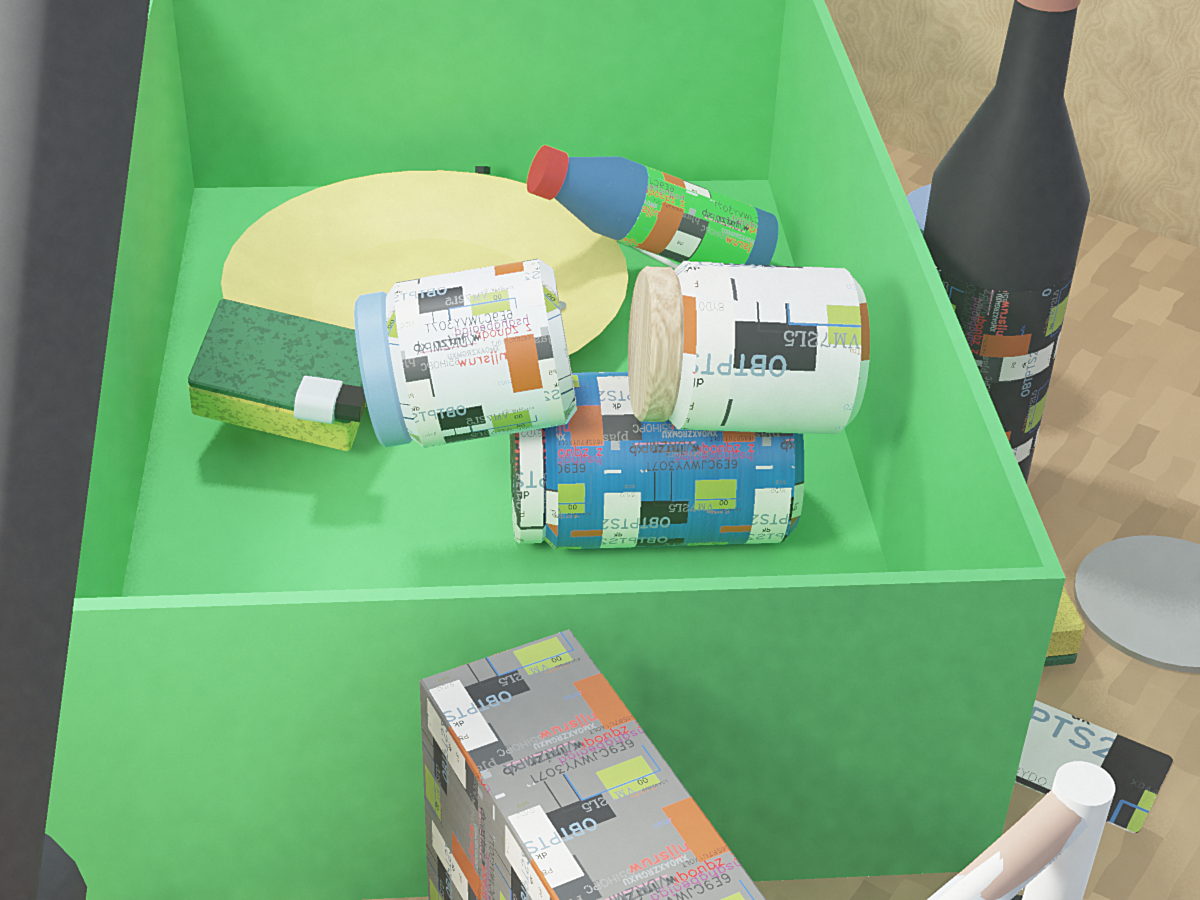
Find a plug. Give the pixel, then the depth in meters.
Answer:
(328, 401), 0.938 meters

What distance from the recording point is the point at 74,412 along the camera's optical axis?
1.477ft

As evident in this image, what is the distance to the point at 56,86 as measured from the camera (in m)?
0.379

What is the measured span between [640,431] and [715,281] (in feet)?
0.303

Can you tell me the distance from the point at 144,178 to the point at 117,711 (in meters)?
0.415

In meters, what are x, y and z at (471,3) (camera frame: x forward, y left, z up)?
(1.167, 0.081, 0.282)

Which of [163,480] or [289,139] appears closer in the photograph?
[163,480]

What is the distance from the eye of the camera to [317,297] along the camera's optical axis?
44.03 inches

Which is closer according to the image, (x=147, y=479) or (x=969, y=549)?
(x=969, y=549)

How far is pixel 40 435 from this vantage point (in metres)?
0.447

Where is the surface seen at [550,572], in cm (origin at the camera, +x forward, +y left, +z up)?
(93.9, 2.5, -6.2)

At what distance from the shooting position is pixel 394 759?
727mm

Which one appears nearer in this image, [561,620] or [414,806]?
[561,620]

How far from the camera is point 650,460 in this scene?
898mm

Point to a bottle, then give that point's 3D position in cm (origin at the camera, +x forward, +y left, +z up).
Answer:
(654, 209), at (109.7, -3.2, 14.3)

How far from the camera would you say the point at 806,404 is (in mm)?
852

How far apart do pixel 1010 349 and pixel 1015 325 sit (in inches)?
0.56

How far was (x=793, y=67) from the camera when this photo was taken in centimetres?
116.3

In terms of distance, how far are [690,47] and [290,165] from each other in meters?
0.275
